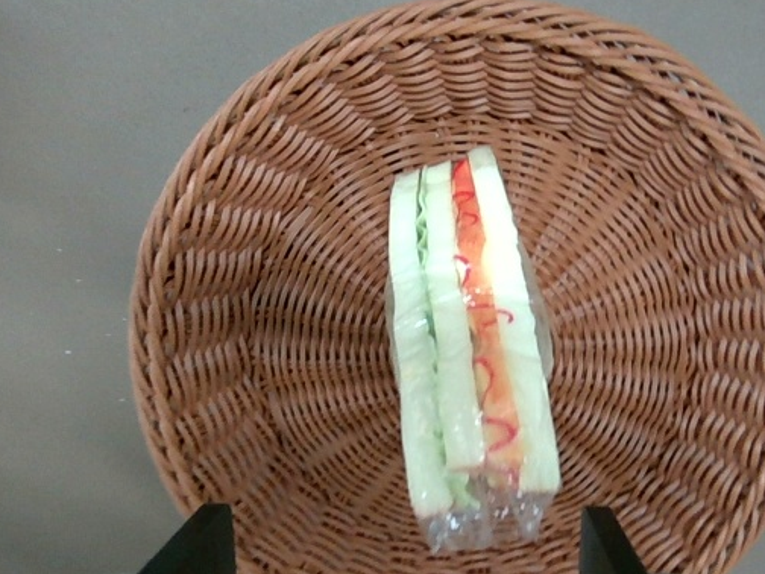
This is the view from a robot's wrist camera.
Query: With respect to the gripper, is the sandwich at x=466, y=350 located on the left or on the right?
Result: right
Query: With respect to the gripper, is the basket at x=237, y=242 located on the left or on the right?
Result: left
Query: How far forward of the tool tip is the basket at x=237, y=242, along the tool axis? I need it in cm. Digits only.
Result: 11.6
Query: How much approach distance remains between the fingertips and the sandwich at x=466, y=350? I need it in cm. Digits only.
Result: 4.0
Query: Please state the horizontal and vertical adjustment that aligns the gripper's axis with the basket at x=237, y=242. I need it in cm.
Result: left 8.5, up 7.3
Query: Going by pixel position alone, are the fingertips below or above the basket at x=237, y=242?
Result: below
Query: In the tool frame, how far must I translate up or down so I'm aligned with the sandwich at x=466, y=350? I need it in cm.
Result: up 3.8
